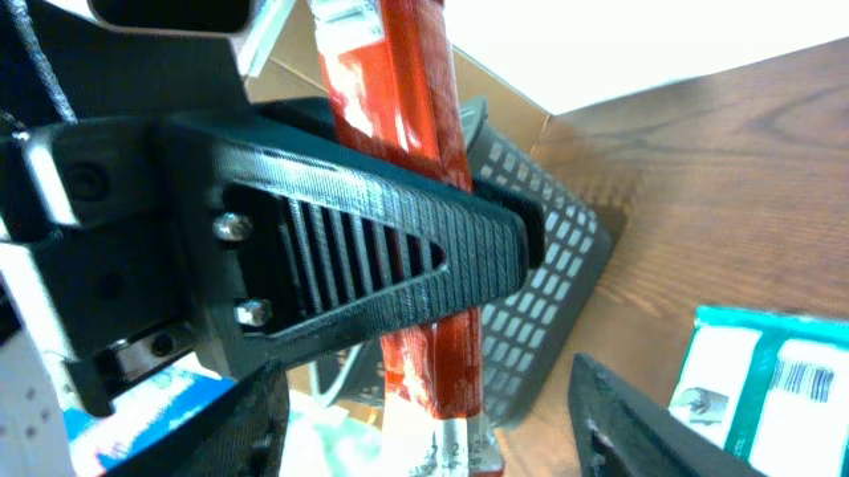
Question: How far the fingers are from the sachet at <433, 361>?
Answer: Approx. 0.8cm.

